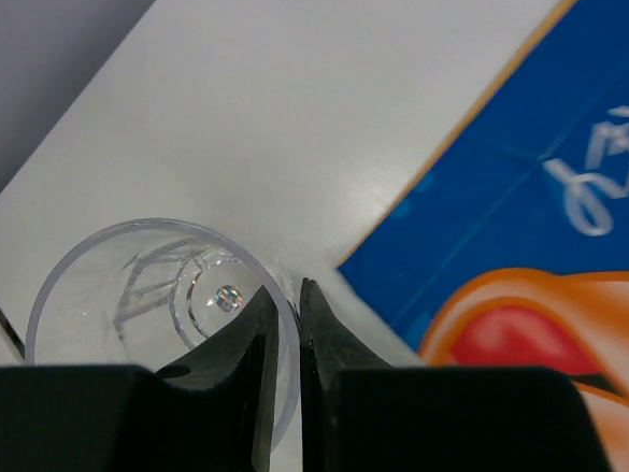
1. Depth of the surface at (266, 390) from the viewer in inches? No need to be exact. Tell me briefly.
4 inches, roughly.
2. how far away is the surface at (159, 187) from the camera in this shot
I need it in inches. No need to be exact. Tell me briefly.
Estimated at 12 inches.
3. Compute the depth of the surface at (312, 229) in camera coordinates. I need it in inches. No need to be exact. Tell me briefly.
I'd say 10 inches.
